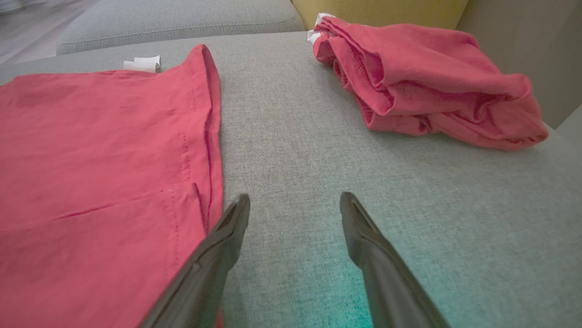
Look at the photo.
The crumpled red garment at (432,104) is approximately 6 inches in width.
